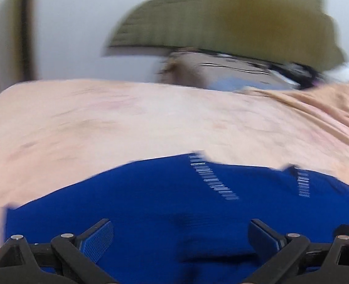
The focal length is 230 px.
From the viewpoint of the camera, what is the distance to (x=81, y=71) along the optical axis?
1.214 metres

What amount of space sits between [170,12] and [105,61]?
1.503 feet

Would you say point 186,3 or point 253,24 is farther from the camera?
point 253,24

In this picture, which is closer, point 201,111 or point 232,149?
point 232,149

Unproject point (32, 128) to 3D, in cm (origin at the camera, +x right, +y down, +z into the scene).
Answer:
(-25.5, -3.1, 35.9)

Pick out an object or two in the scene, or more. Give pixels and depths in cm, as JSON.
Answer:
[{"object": "blue knitted garment", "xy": [183, 207], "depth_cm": 24.8}]

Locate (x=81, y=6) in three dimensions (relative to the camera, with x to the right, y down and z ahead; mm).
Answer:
(-497, -741, 1018)

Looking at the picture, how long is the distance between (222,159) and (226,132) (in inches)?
3.53

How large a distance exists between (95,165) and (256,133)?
0.310 m

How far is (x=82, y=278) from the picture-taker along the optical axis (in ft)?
0.198

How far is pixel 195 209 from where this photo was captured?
24.8cm

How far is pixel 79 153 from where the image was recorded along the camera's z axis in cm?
31.8

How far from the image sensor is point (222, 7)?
3.894ft

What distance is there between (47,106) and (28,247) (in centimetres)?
43.1

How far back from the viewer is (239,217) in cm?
24.4

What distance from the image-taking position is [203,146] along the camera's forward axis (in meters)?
0.374

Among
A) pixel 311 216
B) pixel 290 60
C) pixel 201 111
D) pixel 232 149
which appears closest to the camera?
pixel 311 216

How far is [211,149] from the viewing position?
369 mm
